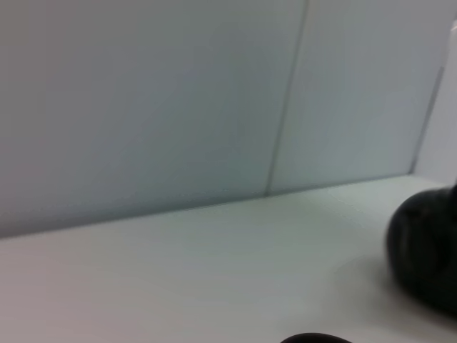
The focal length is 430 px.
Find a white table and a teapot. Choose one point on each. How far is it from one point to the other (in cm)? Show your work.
White table: at (178, 279), depth ≈ 34.7 cm
Teapot: at (424, 249), depth ≈ 33.8 cm
Gap across the image ≈ 19.2 cm
Depth gap = 34.7 − 33.8 = 0.9 cm
Total distance = √(gap across the image² + depth gap²) = √(19.2² + 0.9²) = 19.2 cm
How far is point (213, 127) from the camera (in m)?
0.486
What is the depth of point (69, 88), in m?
0.380
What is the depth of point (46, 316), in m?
0.281
